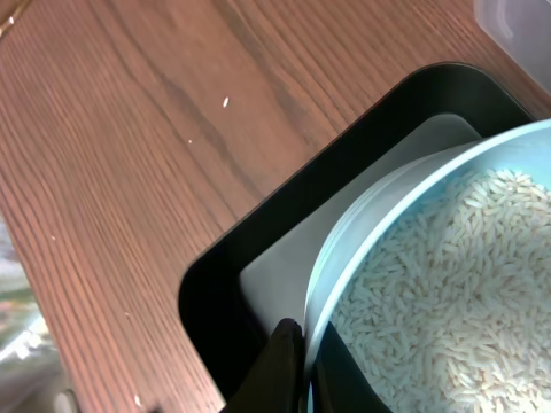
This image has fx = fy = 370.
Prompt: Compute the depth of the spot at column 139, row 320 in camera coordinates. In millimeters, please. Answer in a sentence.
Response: The spot at column 139, row 320 is at a depth of 265 mm.

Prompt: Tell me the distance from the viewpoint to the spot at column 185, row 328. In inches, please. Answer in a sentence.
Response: From the viewpoint of this photo, the spot at column 185, row 328 is 7.6 in away.

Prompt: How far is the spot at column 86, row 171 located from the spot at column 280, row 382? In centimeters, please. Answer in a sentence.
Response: Taking depth into account, the spot at column 86, row 171 and the spot at column 280, row 382 are 28.2 cm apart.

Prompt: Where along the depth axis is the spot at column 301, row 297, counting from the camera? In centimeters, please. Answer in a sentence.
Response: The camera is separated from the spot at column 301, row 297 by 21.5 cm.

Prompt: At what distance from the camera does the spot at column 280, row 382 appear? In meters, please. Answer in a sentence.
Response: The depth of the spot at column 280, row 382 is 0.064 m.

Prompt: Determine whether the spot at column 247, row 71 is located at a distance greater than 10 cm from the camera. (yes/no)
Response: yes

